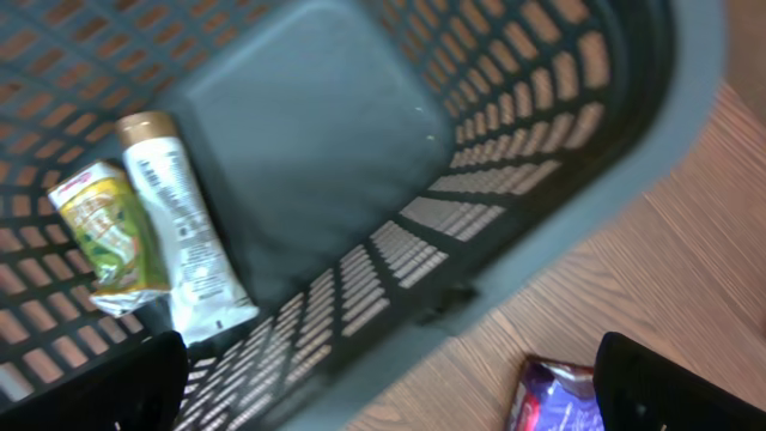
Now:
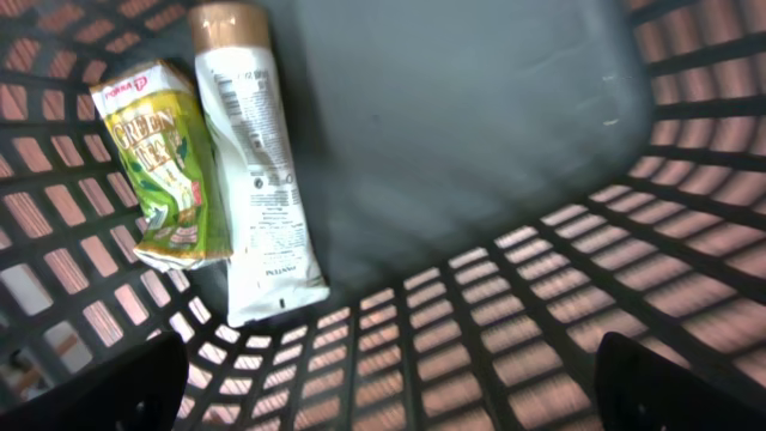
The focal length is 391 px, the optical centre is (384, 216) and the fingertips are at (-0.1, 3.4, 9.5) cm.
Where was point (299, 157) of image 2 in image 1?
[214, 209]
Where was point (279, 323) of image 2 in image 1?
[220, 345]
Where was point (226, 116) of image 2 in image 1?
[150, 187]
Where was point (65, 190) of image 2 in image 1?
[33, 262]
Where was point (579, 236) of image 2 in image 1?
[429, 219]
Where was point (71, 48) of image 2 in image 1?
[32, 164]
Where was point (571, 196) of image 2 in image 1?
[417, 192]
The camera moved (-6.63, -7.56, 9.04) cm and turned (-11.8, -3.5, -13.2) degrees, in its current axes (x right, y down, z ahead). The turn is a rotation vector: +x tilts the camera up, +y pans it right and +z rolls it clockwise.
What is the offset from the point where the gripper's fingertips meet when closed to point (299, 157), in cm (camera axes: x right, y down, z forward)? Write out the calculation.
Same point in image 1: (214, 209)
Lens distortion: small
With the camera's turn undone = (214, 209) rotated by (11.8, 3.5, 13.2) degrees = (252, 92)
Shift in y = 92 - 157 = -65 px
Pixels from centre = 92 - 216 = -124 px
Depth = (focal length × move down - pixels from centre × move ahead) / shift = (391 × (-7.56) - (-124) × 9.04) / (-65) = (-2955.96 - (-1120.96)) / (-65) = -1835 / (-65) = 28.2 cm
Right of the camera = (x - centre x) × depth / focal length = (299 - 384) × 28.2 / 391 = -6.1 cm
Down from the camera = (y - centre y) × depth / focal length = (157 - 216) × 28.2 / 391 = -4.3 cm
From the fingertips = (right, down, depth) - fingertips = (-6.1, -4.3, 28.2) - (-0.1, 3.4, 9.5) = (-6.0, -7.7, 18.7) cm
Would the fingertips close on that exact spot? no
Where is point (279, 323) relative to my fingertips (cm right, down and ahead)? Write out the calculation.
Same point in image 1: (220, 345)
Lens distortion: small
With the camera's turn undone = (220, 345) rotated by (11.8, 3.5, 13.2) degrees = (238, 224)
Shift in y = 224 - 323 = -99 px
Pixels from centre = 224 - 216 = 8 px
Depth = (focal length × move down - pixels from centre × move ahead) / shift = (391 × (-7.56) - 8 × 9.04) / (-99) = (-2955.96 - 72.32) / (-99) = -3028.28 / (-99) = 30.6 cm
Right of the camera = (x - centre x) × depth / focal length = (279 - 384) × 30.6 / 391 = -8.2 cm
Down from the camera = (y - centre y) × depth / focal length = (323 - 216) × 30.6 / 391 = 8.4 cm
From the fingertips = (right, down, depth) - fingertips = (-8.2, 8.4, 30.6) - (-0.1, 3.4, 9.5) = (-8.1, 5.0, 21.1) cm
Would the fingertips close on that exact spot? no
